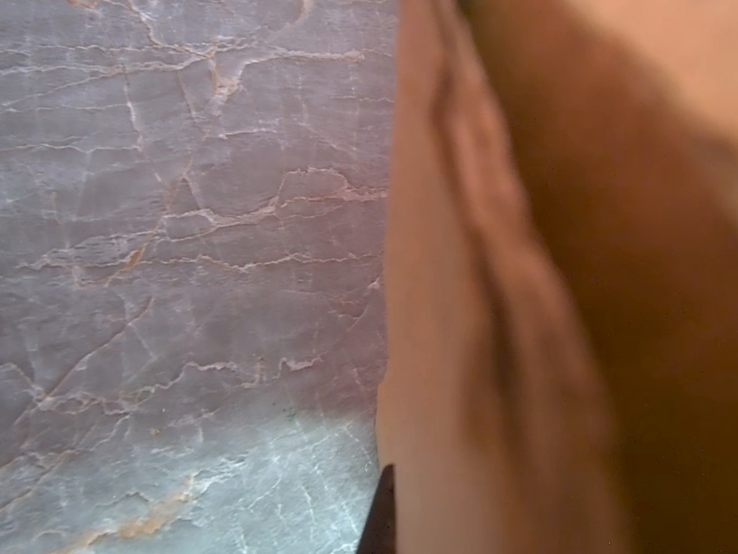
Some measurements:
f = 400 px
Q: How far back from the lens is pixel (x=315, y=548)? (Unit: inches) Round it.
A: Roughly 6 inches.
Q: Find the distance between pixel (x=159, y=22) and the camera. (Unit: inches) Round it.
A: Roughly 8 inches.
Q: From the camera, how far is pixel (x=170, y=322)? (Unit: inches) Round it.
A: Roughly 7 inches.
Q: Could you estimate how far pixel (x=213, y=426) is from the camera? (Unit: inches) Round it.
A: Roughly 6 inches.
